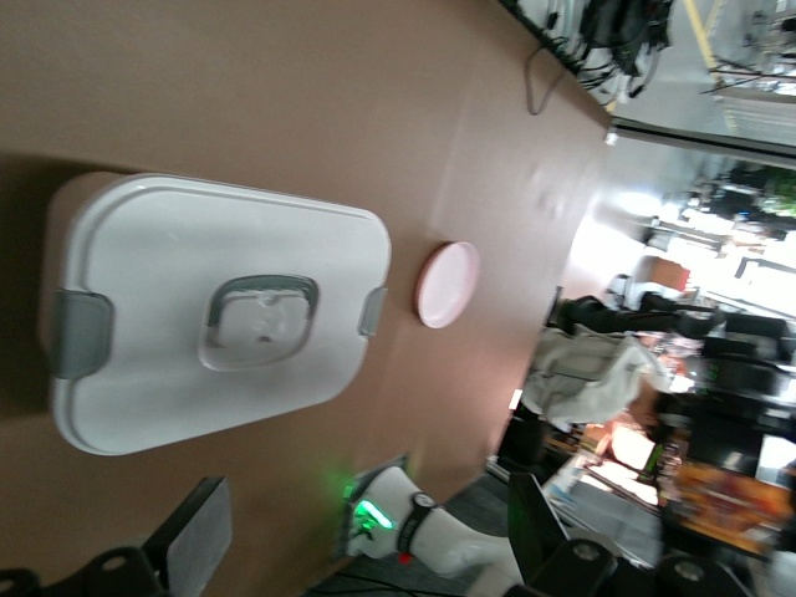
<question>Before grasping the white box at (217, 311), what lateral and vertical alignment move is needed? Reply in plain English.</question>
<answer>Shift it 6.0 in to the left and 1.3 in up.</answer>
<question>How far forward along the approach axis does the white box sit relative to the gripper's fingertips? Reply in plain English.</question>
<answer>Approximately 10.1 in.</answer>
